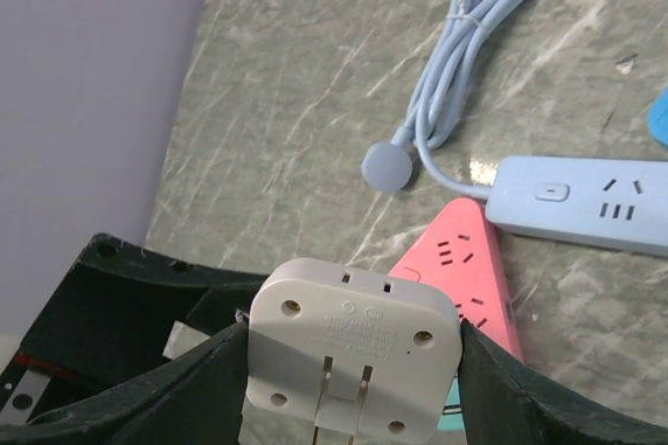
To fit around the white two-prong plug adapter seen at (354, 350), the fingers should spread 0.064 m.
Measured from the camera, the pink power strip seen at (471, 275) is 0.290 m away.
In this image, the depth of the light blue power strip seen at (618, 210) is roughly 0.240 m.
